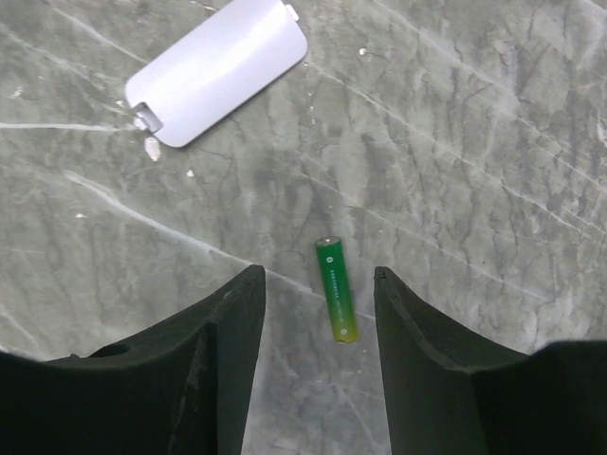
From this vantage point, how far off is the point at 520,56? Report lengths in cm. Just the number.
14.3

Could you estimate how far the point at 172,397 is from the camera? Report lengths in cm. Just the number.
6.9

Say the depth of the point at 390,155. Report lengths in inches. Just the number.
6.0

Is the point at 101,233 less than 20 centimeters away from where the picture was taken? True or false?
True.

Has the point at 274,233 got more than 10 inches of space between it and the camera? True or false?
False.

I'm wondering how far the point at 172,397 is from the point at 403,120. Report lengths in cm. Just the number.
12.0

